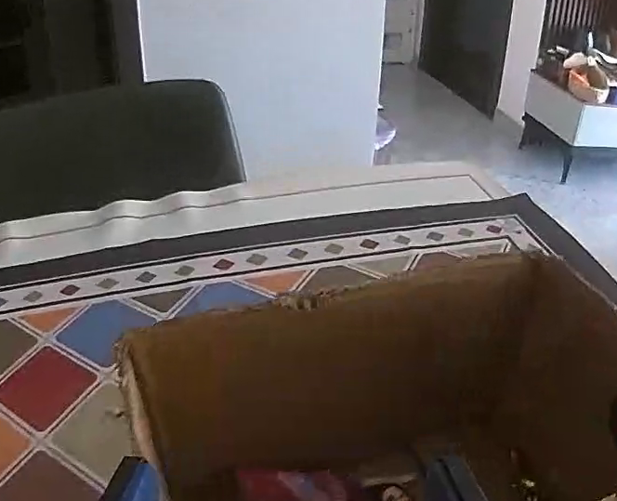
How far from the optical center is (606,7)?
2.250 meters

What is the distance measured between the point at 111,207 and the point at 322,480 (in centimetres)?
41.5

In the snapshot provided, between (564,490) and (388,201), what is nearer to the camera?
(564,490)

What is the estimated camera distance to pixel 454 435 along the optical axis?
1.162 ft

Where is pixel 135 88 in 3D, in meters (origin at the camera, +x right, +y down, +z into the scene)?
(-0.201, -0.194, 0.635)

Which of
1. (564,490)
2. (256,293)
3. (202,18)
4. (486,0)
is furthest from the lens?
(486,0)

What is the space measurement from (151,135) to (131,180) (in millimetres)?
58

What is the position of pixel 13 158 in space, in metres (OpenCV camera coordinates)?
(-0.336, -0.114, 0.591)

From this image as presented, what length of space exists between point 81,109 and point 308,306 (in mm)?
481

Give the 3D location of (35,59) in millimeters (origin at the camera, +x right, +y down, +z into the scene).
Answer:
(-752, -558, 1415)

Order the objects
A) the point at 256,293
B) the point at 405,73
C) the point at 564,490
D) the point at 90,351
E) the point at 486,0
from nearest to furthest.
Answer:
the point at 564,490
the point at 90,351
the point at 256,293
the point at 486,0
the point at 405,73

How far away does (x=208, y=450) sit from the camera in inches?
11.16

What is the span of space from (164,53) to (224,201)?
78.6cm

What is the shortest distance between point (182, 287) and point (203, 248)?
0.201 ft

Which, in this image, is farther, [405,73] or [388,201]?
[405,73]

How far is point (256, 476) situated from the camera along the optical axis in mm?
299

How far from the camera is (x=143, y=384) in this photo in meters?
0.242

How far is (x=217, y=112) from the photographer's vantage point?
65.8 cm

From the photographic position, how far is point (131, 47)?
122.0 cm

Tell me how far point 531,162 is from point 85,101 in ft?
7.354

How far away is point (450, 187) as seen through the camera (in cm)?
66.9

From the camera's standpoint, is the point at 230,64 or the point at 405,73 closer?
the point at 230,64

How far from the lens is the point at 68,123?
0.607 m
